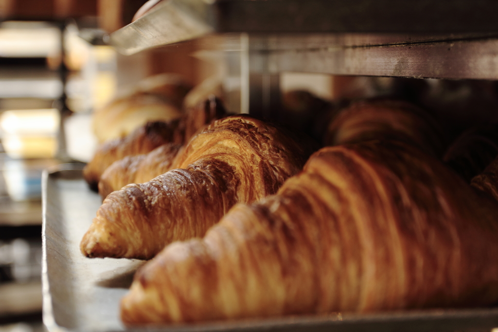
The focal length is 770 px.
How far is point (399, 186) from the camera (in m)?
0.299
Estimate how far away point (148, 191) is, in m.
0.357
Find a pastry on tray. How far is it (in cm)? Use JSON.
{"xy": [196, 187], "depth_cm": 35.8}
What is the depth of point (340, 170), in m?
0.303
